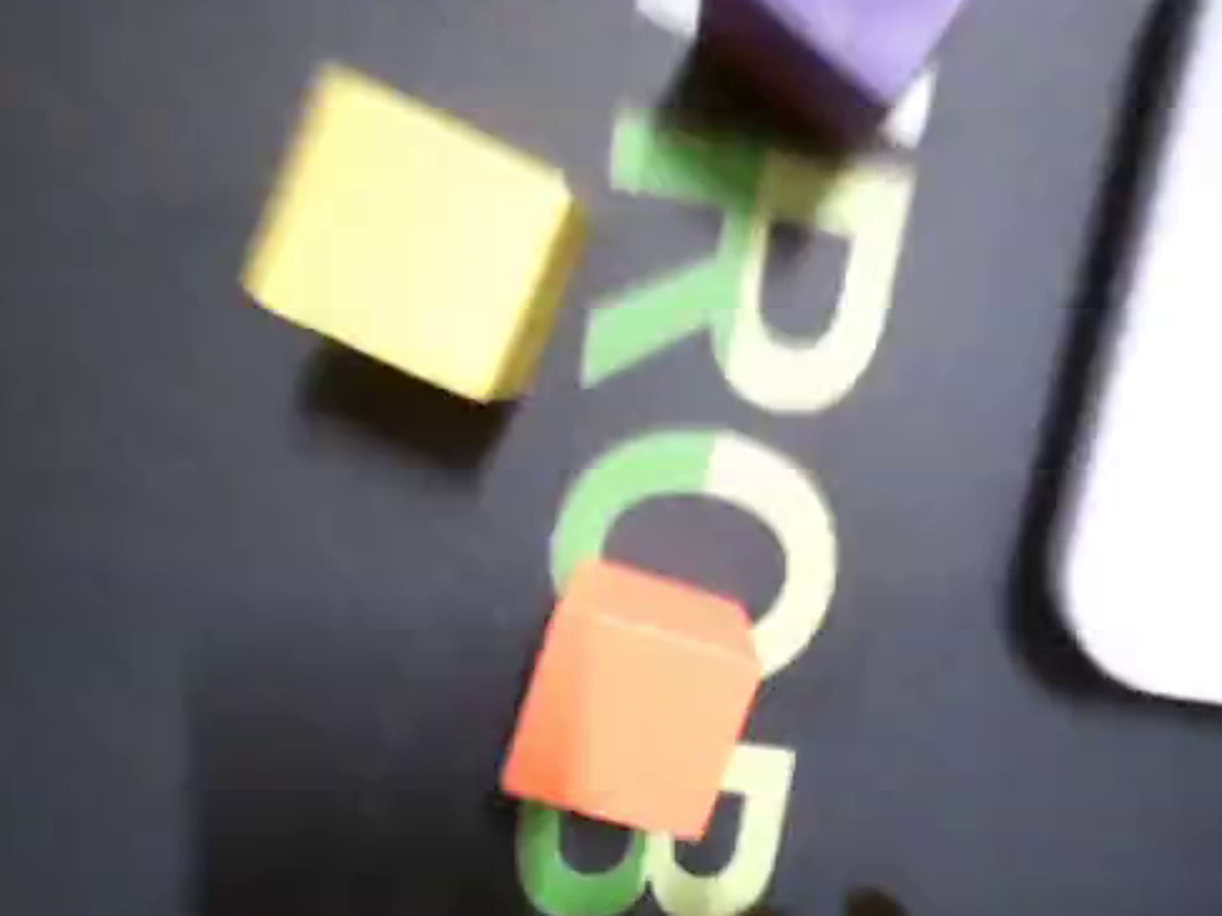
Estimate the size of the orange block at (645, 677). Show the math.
Real size ≈ 3.2 cm
Edges: (602, 817), (675, 582)
Size in the image = sqrt((675 - 602)^2 + (817 - 582)^2) = 246 px
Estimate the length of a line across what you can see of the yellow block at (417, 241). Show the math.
Real size ≈ 2.4 cm
Edges: (368, 352), (468, 127)
Size in the image = sqrt((468 - 368)^2 + (352 - 127)^2) = 246 px
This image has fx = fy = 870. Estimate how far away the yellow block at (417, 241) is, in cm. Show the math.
Distance = focal length * real size / size in the image = 870 * 2.4 / 246 = 8.5 cm
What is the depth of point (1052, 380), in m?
0.12
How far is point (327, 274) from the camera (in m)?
0.09
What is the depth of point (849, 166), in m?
0.11
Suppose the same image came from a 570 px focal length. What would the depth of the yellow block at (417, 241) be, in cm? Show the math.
Distance = focal length * real size / size in the image = 570 * 2.4 / 246 = 5.6 cm
